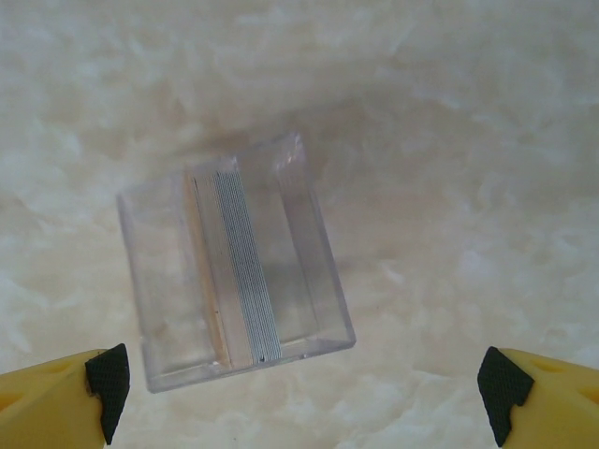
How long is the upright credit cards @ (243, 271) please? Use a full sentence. The longest side of the upright credit cards @ (243, 271) is approximately 8.7cm.
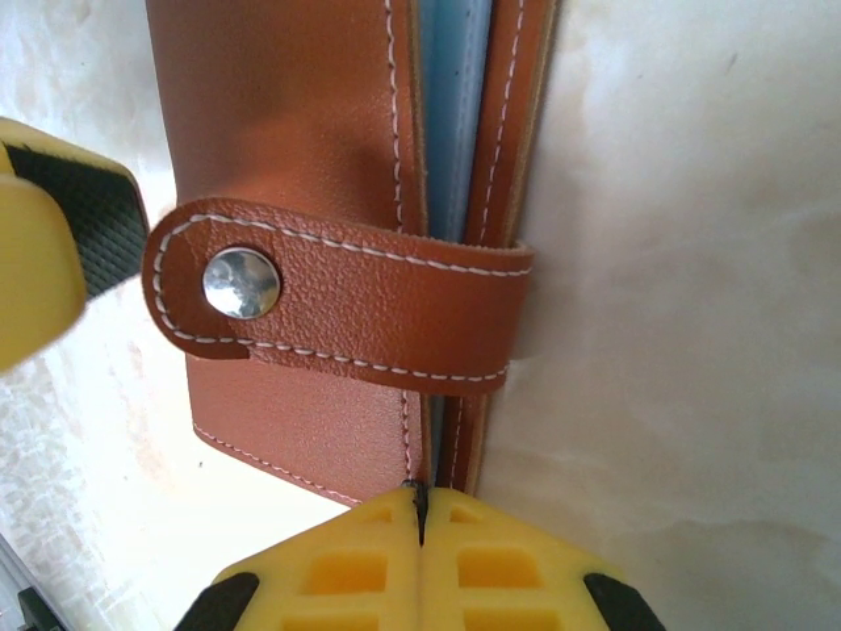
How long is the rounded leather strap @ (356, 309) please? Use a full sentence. The longest side of the rounded leather strap @ (356, 309) is approximately 5.0cm.
